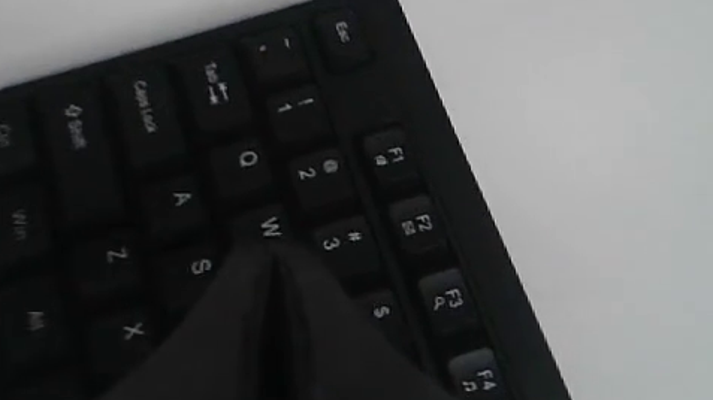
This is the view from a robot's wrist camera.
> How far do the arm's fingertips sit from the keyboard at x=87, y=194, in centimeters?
Approximately 8.3 cm.
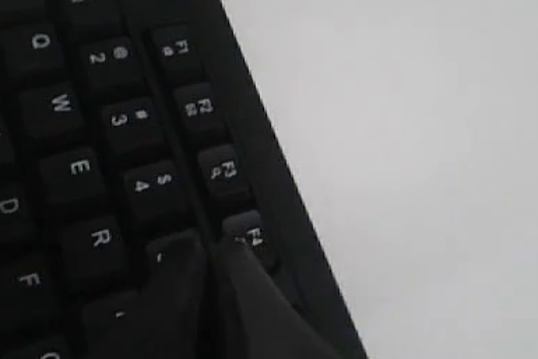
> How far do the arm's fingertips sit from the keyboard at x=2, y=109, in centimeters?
Approximately 8.8 cm.
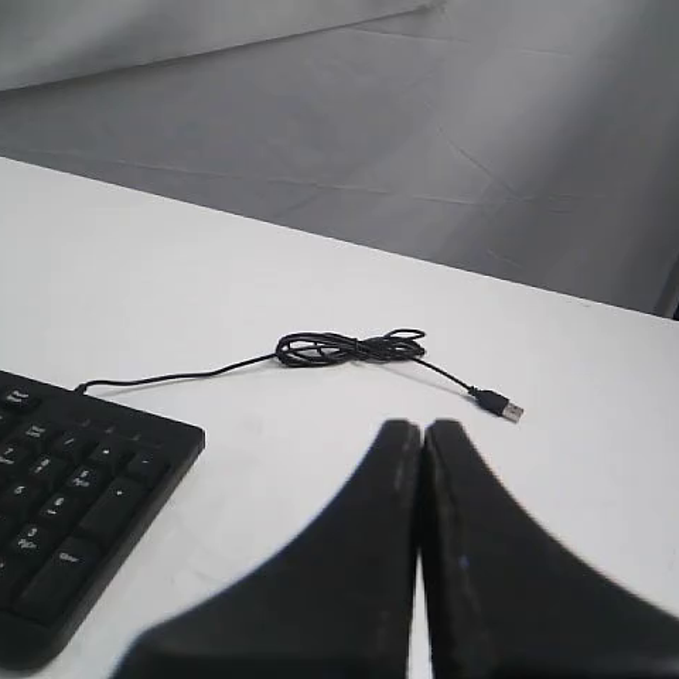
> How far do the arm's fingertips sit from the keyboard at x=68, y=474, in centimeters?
Approximately 28.1 cm.
